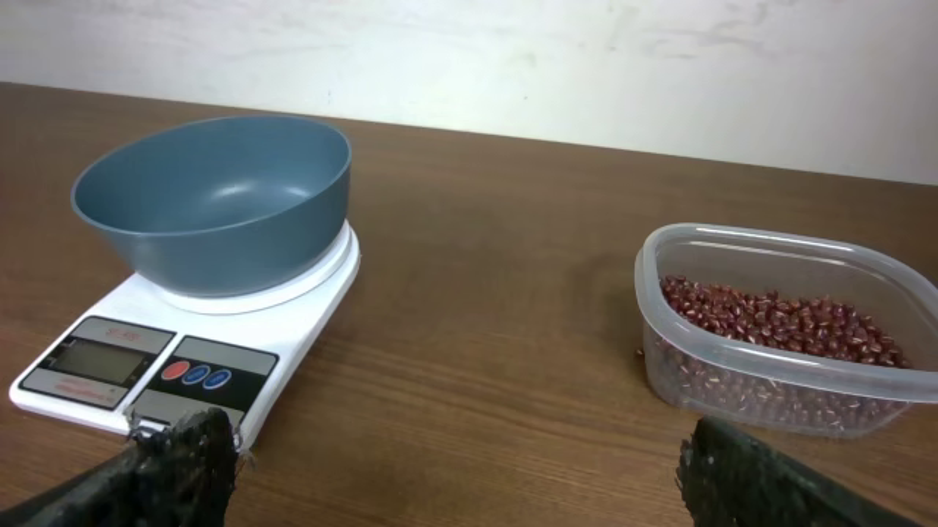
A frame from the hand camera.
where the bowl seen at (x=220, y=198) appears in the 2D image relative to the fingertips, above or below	Above
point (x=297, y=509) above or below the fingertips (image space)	Below
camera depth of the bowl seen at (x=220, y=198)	38.3 centimeters
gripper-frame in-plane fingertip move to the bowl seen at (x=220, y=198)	Left: 20.0 centimeters, down: 4.0 centimeters
